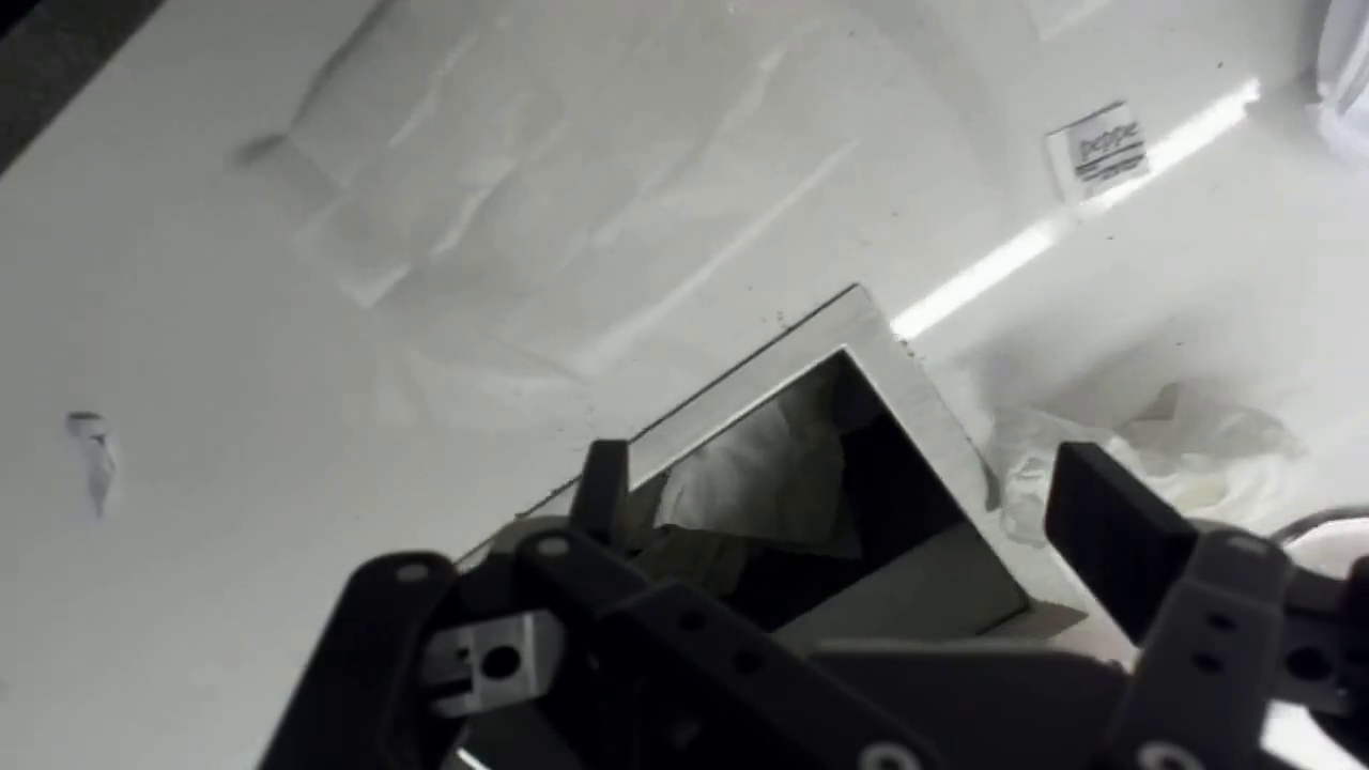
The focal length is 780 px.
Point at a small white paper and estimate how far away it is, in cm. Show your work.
Pixel: (1095, 148)
Edges: (1083, 117), (1113, 186)
Size in the image = √((1113 − 1083)² + (186 − 117)²) = 75 px
Real size ≈ 2.6 cm
Distance = focal length × real size / size in the image = 780 × 2.6 / 75 = 27.0 cm
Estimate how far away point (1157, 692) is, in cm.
7.8
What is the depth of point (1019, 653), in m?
0.096
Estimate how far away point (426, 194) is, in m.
0.263
